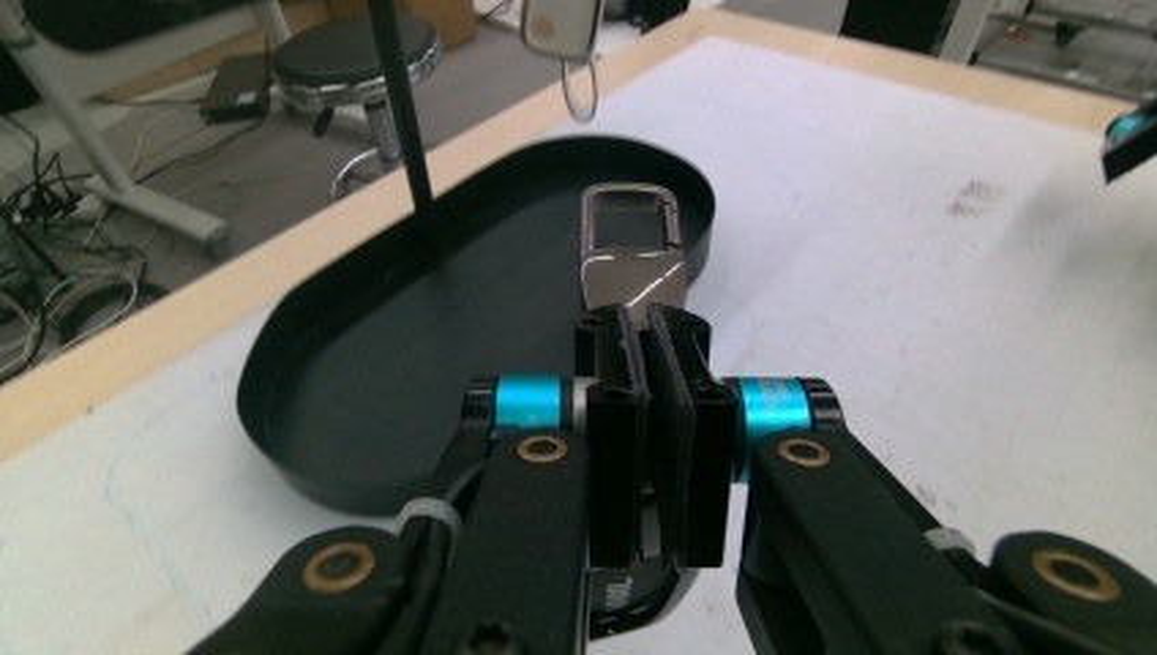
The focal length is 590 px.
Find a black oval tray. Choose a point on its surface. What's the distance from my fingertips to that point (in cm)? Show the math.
Where the fingertips would meet: pixel (629, 367), depth ≈ 11.4 cm
Black oval tray: pixel (448, 307), depth ≈ 34.1 cm
Forward = object depth − fingertip depth = 34.1 − 11.4 = 22.7 cm
Right of the fingertips ≈ -8.4 cm
Down from the fingertips ≈ -1.9 cm
Distance = √(forward² + right² + down²) = √(22.7² + (-8.4)² + (-1.9)²) = 24.3 cm
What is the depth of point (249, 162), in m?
1.700
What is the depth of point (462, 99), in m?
1.893
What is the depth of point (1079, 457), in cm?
26.3
